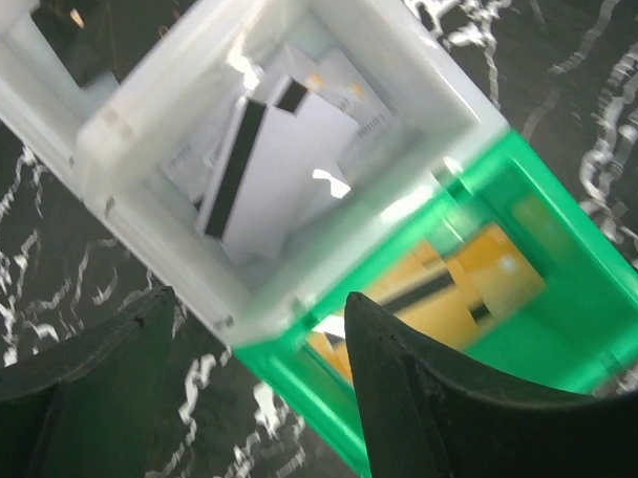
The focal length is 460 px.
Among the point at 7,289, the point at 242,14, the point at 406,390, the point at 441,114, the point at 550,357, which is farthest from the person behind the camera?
the point at 7,289

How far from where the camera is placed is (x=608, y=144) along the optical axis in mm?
291

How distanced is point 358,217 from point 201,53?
4.35 inches

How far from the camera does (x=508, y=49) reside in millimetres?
280

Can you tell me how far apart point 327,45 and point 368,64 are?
2.8cm

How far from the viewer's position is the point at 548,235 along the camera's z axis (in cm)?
24.6

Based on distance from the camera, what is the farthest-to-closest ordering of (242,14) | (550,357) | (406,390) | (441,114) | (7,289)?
(7,289) > (550,357) > (441,114) > (242,14) > (406,390)

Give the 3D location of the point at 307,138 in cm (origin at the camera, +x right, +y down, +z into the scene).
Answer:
(-0.7, -5.9, 27.1)

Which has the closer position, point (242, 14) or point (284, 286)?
point (242, 14)

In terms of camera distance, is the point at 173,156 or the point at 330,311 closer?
the point at 330,311

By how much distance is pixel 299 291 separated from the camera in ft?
0.701

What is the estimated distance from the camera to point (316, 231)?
0.278 metres

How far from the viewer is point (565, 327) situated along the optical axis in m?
0.259

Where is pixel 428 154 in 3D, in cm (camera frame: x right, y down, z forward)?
(5.3, -4.1, 23.1)

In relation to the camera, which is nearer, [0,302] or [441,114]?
[441,114]

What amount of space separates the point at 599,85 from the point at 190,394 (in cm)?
31.8

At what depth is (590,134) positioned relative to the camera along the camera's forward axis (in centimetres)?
29.0

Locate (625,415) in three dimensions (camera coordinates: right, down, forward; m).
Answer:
(0.027, 0.016, 0.043)

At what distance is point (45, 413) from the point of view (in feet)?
0.197

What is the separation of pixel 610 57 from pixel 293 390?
0.265 m

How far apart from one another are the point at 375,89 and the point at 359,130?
25mm

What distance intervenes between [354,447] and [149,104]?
0.217 meters

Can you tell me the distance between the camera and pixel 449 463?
2.76 inches
